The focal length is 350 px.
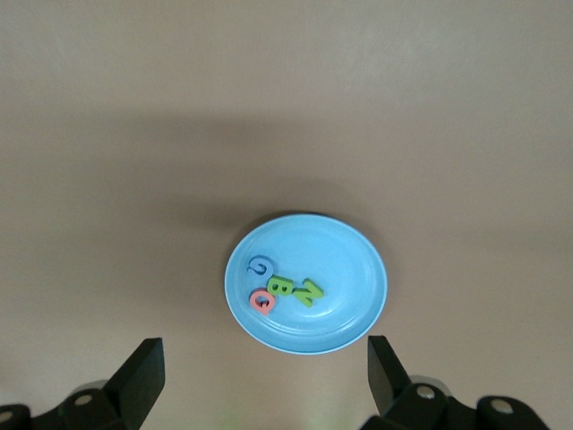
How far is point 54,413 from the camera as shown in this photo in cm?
10.2

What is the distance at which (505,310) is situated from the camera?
0.442 metres

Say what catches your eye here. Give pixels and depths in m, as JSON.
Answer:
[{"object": "blue plate", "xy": [346, 270], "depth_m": 0.430}]

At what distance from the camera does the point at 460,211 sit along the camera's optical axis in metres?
0.400

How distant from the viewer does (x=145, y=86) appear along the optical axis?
1.220 ft

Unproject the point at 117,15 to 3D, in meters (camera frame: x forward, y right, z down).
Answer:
(0.348, -0.174, -0.204)

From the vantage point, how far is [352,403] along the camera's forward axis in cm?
51.5

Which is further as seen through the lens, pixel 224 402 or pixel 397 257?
pixel 224 402

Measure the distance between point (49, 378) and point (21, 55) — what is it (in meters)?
0.464

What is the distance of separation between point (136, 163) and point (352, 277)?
0.293m

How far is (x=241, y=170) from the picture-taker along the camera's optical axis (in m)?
0.399

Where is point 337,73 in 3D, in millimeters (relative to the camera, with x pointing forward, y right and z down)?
(356, 50, -148)

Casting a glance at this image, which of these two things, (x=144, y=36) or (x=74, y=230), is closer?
(x=144, y=36)

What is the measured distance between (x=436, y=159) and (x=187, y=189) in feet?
0.939

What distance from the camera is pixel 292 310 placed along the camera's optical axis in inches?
17.97

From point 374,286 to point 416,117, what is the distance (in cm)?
20.1

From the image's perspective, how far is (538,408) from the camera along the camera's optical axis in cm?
49.4

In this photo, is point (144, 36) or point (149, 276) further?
point (149, 276)
